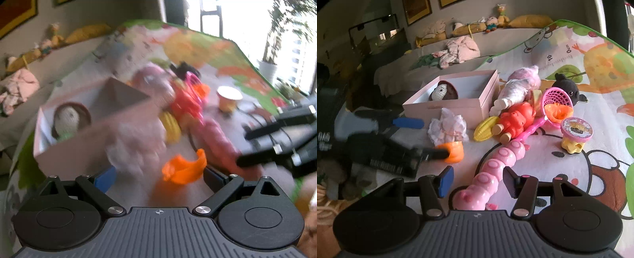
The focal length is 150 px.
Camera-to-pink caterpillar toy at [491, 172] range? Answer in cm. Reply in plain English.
Maybe 17.5 cm.
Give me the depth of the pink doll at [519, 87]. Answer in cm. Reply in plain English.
Around 27.7 cm.
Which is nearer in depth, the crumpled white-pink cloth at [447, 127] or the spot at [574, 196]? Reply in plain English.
It looks like the spot at [574, 196] is nearer.
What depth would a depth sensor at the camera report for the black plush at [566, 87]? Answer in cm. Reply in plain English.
The camera is 25.8 cm from the black plush at [566, 87].
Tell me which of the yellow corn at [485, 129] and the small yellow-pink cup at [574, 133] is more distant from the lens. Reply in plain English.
It's the yellow corn.
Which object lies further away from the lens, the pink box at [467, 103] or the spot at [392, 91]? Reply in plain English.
I'd go with the spot at [392, 91].
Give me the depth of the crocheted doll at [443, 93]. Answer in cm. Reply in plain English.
I'd say 35.3 cm.
